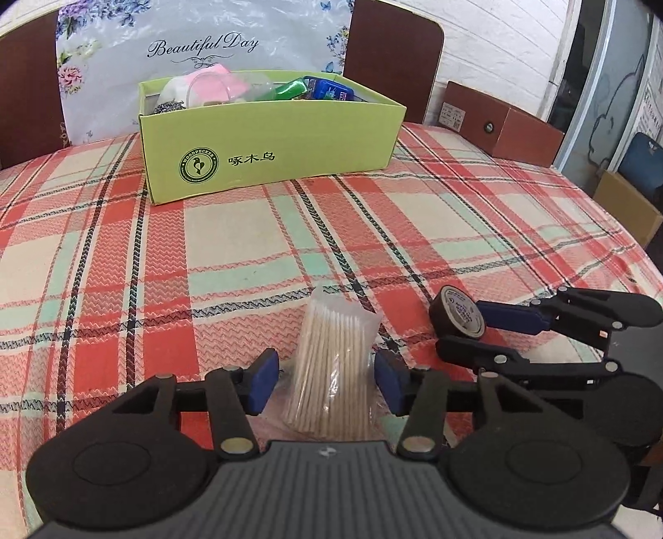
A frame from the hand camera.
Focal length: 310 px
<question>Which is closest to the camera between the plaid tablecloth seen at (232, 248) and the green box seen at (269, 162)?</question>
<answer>the plaid tablecloth</answer>
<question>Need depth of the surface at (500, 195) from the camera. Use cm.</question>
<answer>roughly 39.4cm</answer>
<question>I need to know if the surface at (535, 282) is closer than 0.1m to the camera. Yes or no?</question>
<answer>no</answer>
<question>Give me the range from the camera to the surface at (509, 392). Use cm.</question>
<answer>roughly 8.0cm</answer>
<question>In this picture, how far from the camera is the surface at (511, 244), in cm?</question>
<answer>roughly 30.0cm</answer>
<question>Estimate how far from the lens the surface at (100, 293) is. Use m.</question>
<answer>roughly 0.171m</answer>
